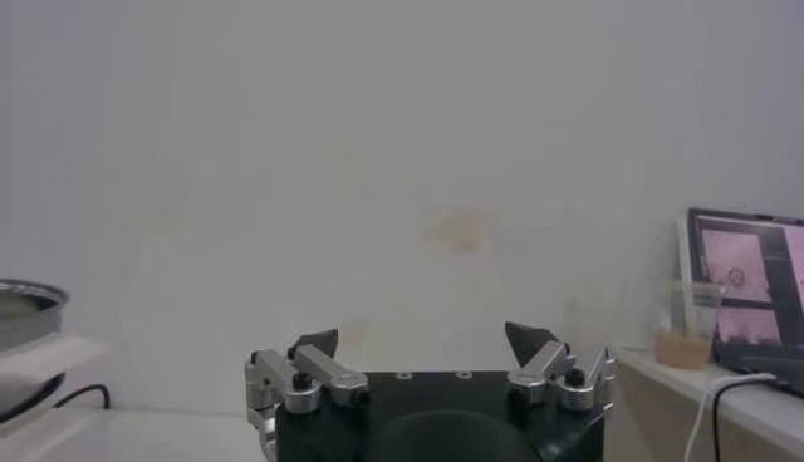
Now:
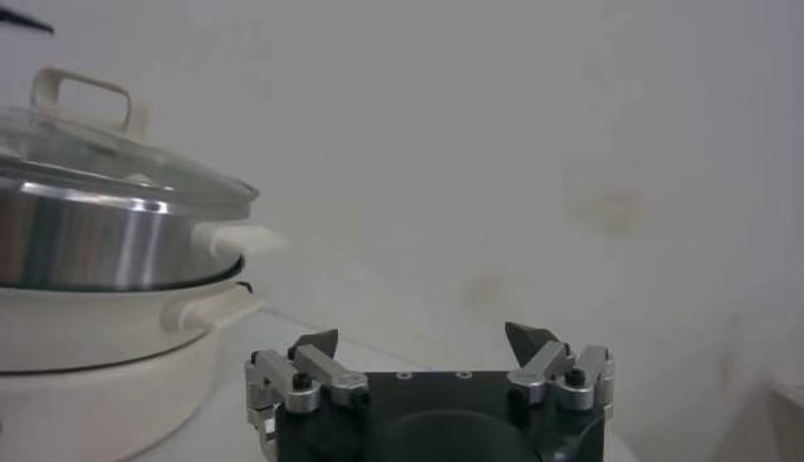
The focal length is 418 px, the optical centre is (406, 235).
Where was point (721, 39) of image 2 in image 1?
[507, 72]
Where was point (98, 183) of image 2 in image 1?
out of view
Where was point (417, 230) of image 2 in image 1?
[279, 286]
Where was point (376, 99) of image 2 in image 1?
[211, 164]
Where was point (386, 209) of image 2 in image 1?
[243, 271]
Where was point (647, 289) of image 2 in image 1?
[499, 295]
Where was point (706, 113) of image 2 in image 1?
[511, 135]
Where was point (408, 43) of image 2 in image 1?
[233, 105]
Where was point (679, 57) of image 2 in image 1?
[478, 90]
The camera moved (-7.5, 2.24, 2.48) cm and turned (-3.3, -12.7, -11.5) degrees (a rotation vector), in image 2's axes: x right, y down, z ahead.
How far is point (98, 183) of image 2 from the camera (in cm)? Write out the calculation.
Same point in image 1: out of view, so can't triangulate
Depth by eye ~ 25.1 cm
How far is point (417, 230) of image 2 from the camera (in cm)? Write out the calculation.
Same point in image 1: (279, 286)
Lens distortion: small
Without the rotation = (279, 286) rotated by (3.3, 12.7, 11.5) degrees = (370, 244)
Parallax in x = 370 - 417 = -47 px
Pixels from centre = 370 - 406 = -36 px
Depth = (focal length * move right - pixels from centre * move ahead) / parallax = (418 * (-7.5) - (-36) * 2.48) / (-47) = (-3135 - (-89.28)) / (-47) = -3045.72 / (-47) = 64.8 cm
